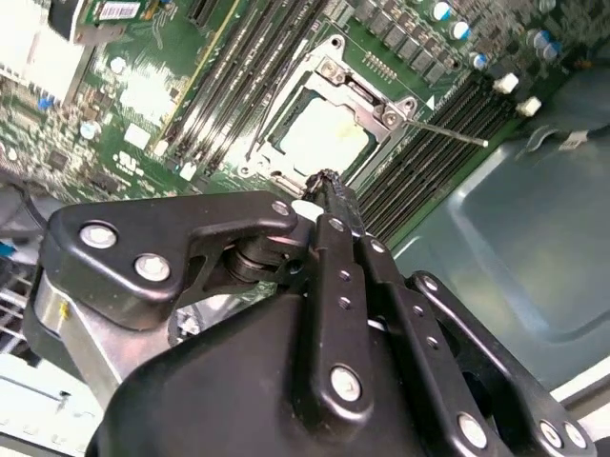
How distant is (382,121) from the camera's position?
0.741 ft

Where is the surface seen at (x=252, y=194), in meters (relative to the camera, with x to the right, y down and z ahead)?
(-0.016, -0.009, 0.115)

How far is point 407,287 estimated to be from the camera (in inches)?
4.82

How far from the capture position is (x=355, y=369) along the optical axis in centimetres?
6.8

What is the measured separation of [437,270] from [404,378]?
6.22 inches

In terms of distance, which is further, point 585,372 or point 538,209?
point 538,209

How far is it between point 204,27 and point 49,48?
85 mm

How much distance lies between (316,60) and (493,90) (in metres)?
0.101

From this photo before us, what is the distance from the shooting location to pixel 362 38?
0.683ft

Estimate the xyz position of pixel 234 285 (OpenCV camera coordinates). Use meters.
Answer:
(-0.020, 0.018, 0.111)

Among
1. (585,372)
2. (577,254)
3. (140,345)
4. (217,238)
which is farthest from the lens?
(577,254)

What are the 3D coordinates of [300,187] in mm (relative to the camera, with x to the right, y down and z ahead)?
(-2, -25, 247)

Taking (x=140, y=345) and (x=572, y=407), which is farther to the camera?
(x=572, y=407)

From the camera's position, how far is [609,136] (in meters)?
0.178

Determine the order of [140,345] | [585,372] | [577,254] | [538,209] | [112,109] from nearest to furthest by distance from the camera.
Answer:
[140,345], [585,372], [577,254], [538,209], [112,109]

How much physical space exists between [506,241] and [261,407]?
177 mm

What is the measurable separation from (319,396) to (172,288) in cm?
3.3

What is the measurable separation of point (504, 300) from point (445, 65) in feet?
0.437

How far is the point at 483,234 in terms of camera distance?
0.213m

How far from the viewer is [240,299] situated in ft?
1.061

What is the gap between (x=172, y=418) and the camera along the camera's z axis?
0.176ft

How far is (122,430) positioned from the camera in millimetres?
50

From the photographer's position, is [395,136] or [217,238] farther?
[395,136]
